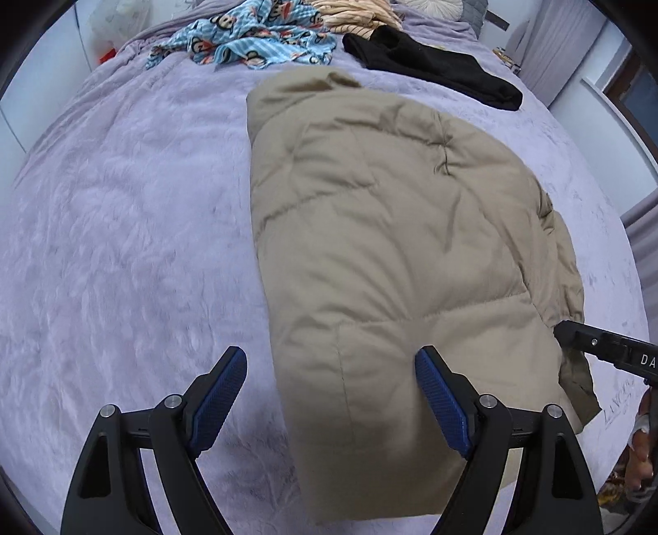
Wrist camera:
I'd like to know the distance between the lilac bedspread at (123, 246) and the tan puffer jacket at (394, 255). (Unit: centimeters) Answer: 24.7cm.
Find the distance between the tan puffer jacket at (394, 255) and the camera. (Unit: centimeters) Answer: 11.8cm.
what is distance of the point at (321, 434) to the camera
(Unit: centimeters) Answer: 9.8cm.
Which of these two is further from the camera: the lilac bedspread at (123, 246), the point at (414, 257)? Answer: The lilac bedspread at (123, 246).
